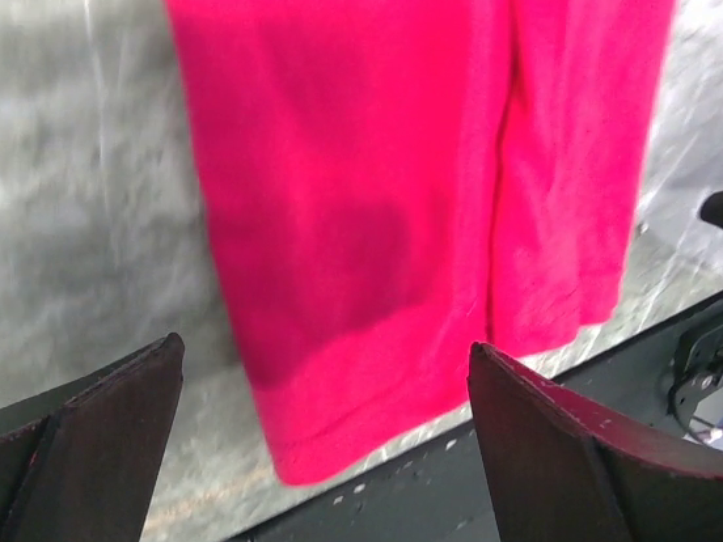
[request] depth check: the spot at pixel (614, 28) vs the spot at pixel (258, 152), which is farther
[reply] spot at pixel (614, 28)
[request] Which is at a greater distance from the camera, the spot at pixel (430, 498) or the spot at pixel (383, 142)?
[reply] spot at pixel (430, 498)
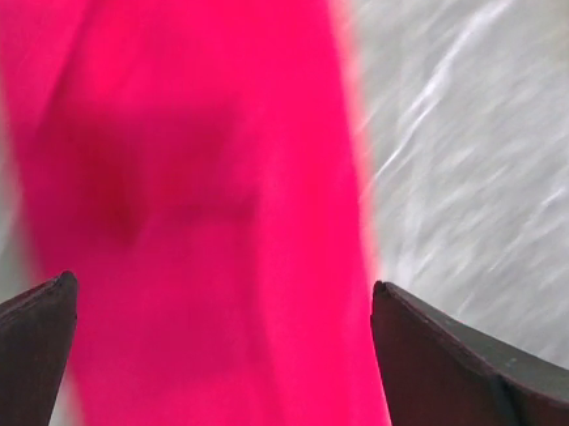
[request] depth check: the spot at pixel (223, 229) vs the spot at pixel (314, 86), which is farther
[reply] spot at pixel (314, 86)
[request] Which is at a greater distance from the camera, the spot at pixel (157, 392) or the spot at pixel (284, 425)?
[reply] spot at pixel (284, 425)
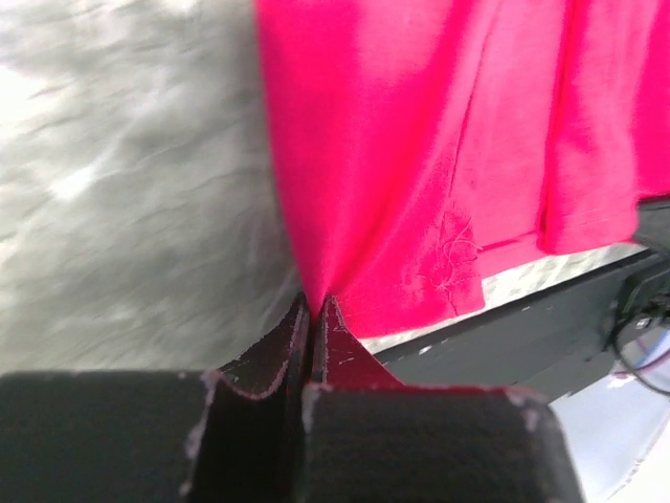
[request] depth check: the spot at pixel (161, 478) vs the spot at pixel (589, 374), which is farther
[reply] spot at pixel (589, 374)
[request] Which is at a greater distance from the camera, the spot at pixel (258, 237) or the spot at pixel (644, 326)?
[reply] spot at pixel (644, 326)
